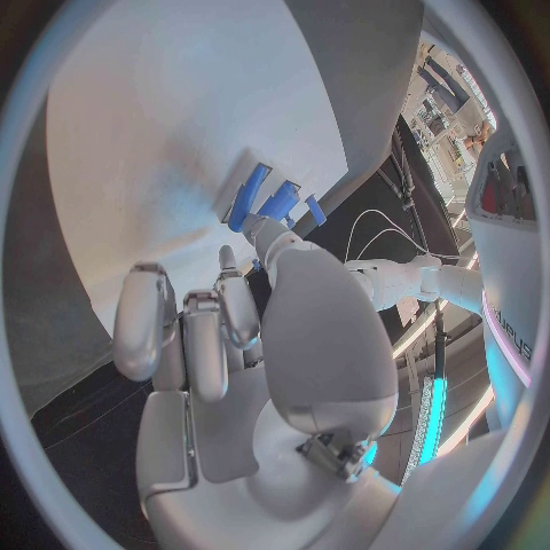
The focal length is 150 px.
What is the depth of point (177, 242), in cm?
12.3
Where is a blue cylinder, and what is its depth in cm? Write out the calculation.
Pixel: (246, 198)
Edge pixels: (231, 228), (262, 164)
Size in pixels = √((262 − 231)² + (228 − 164)²) = 71 px
Real size ≈ 4.9 cm
Depth = focal length × real size ÷ size in pixels = 150 × 4.9 ÷ 71 = 10.4 cm
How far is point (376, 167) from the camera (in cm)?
44.0
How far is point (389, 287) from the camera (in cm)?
31.3
